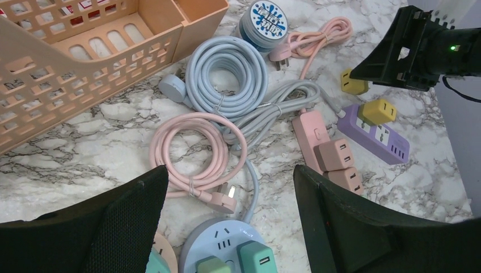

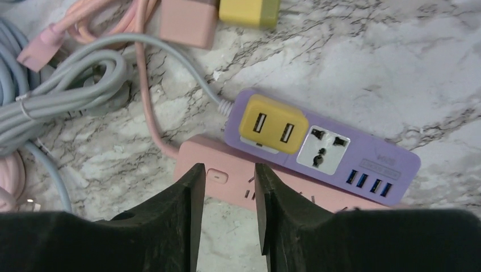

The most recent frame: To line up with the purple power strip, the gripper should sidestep right.
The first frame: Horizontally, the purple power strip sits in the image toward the right.
